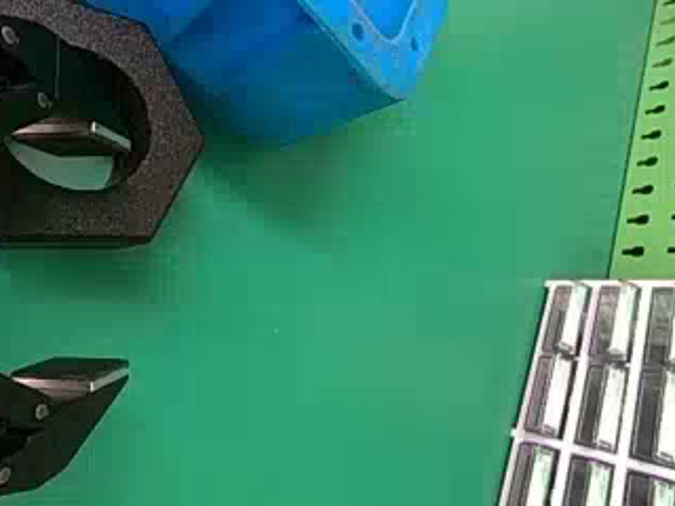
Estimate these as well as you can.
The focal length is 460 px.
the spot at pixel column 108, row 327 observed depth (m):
0.204
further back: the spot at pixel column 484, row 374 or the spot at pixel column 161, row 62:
spot at pixel column 484, row 374
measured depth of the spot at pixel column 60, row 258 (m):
0.192
